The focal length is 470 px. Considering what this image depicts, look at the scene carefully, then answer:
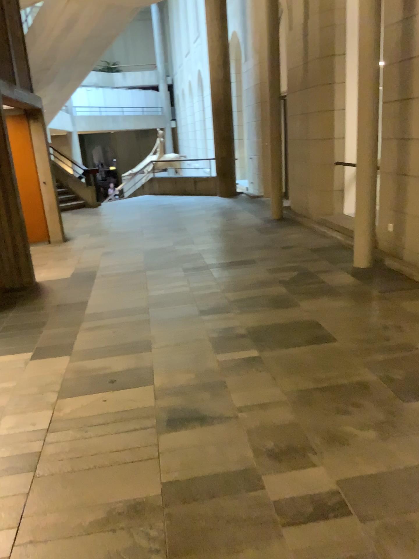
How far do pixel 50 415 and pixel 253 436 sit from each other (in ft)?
3.94

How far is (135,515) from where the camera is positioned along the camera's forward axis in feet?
6.43

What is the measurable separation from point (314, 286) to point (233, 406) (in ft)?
7.23

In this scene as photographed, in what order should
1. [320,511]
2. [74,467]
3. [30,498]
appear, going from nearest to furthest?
1. [320,511]
2. [30,498]
3. [74,467]

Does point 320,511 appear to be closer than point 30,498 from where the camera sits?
Yes

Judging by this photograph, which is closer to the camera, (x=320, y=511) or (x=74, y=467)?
(x=320, y=511)

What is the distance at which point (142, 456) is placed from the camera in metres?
2.32

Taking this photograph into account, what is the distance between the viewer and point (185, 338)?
3.64 m

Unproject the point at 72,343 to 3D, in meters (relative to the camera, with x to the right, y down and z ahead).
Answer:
(-1.09, 0.56, 3.74)

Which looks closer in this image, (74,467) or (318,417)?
(74,467)

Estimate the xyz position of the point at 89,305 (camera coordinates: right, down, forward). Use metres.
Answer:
(-1.16, 0.32, 4.56)

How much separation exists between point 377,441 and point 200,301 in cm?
236

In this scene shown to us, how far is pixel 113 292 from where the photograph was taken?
15.9ft

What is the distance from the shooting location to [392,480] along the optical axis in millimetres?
2035

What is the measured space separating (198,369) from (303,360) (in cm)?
71

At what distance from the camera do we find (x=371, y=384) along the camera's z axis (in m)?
2.80

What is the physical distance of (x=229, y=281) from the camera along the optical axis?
16.0ft

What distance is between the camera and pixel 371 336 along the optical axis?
11.3ft

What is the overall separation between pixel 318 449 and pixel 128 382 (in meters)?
1.32

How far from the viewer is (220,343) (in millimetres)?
3512

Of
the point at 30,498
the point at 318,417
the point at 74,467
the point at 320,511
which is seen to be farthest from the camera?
the point at 318,417

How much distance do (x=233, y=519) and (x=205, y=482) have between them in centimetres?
25

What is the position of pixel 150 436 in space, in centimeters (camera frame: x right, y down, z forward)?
(-31, 86, 246)
